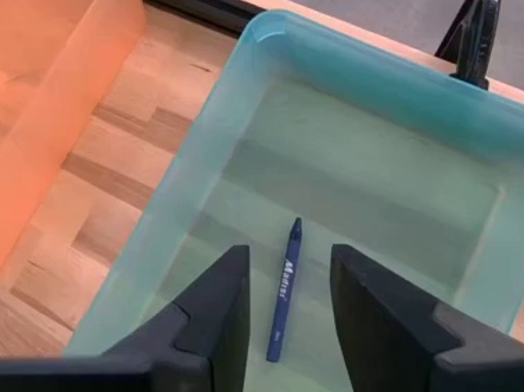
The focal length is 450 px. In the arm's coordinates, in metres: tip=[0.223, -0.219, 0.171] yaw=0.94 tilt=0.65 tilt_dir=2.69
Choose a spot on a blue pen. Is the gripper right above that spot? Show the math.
Blue pen: pixel (289, 273)
Going straight down, the gripper lands at: (308, 294)
Gap right in the picture ~ -0.012 m
Gap up in the picture ~ 0.013 m
Picture right, in the arm's axes = (cos(yaw), sin(yaw)) = (cos(0.94), sin(0.94)) = (0.590, 0.808)
Picture up, in the arm's axes = (-sin(yaw), cos(yaw)) = (-0.808, 0.590)
Move = gap right * picture right + gap up * picture up = -0.012 * (0.590, 0.808) + 0.013 * (-0.808, 0.590) = (-0.018, -0.002) m
Target = tip + move = (0.223, -0.219) + (-0.018, -0.002) = (0.205, -0.221) m
Length of the move = sqrt((-0.018)**2 + (-0.002)**2) = 0.018 m
Lined up (within 0.02 m)? 0.018 < 0.02, so yes
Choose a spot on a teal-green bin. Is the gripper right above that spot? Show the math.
Teal-green bin: pixel (347, 139)
Going straight down, the gripper lands at: (308, 294)
Gap right in the picture ~ 0.029 m
Gap up in the picture ~ 0.101 m
Picture right, in the arm's axes = (cos(yaw), sin(yaw)) = (cos(0.94), sin(0.94)) = (0.590, 0.808)
Picture up, in the arm's axes = (-sin(yaw), cos(yaw)) = (-0.808, 0.590)
Move = gap right * picture right + gap up * picture up = 0.029 * (0.590, 0.808) + 0.101 * (-0.808, 0.590) = (-0.064, 0.083) m
Target = tip + move = (0.223, -0.219) + (-0.064, 0.083) = (0.159, -0.136) m
Length of the move = sqrt((-0.064)**2 + 0.083**2) = 0.105 m
Lined up (within 0.02 m)? 0.105 >= 0.02, so no
